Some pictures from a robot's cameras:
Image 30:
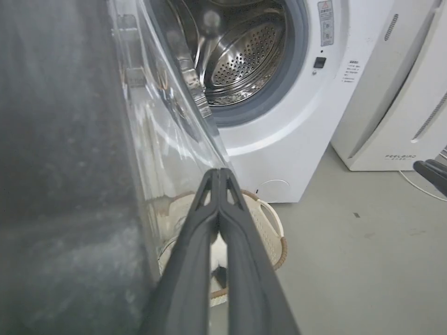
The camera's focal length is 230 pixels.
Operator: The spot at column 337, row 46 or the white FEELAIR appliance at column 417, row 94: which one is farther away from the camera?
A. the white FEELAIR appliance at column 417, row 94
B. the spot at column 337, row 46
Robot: A. the white FEELAIR appliance at column 417, row 94
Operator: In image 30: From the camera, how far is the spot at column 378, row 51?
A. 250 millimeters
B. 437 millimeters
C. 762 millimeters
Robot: C. 762 millimeters
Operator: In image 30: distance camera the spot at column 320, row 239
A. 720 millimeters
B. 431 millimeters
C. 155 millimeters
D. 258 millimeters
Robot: A. 720 millimeters
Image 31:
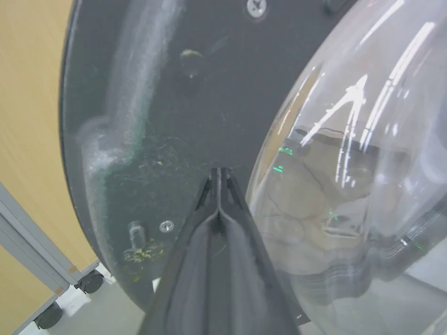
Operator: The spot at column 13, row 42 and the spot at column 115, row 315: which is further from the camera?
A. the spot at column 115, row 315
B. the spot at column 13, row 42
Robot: A. the spot at column 115, row 315
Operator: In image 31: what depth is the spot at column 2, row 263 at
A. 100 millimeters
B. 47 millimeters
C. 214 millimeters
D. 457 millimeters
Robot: D. 457 millimeters
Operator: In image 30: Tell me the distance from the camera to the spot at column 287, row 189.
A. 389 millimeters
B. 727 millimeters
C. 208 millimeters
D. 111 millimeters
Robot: B. 727 millimeters
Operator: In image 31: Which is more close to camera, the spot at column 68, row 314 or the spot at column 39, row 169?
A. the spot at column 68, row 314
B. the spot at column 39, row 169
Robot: B. the spot at column 39, row 169
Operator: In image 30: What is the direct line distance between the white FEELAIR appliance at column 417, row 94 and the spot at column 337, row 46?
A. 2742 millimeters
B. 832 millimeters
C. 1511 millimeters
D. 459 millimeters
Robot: D. 459 millimeters
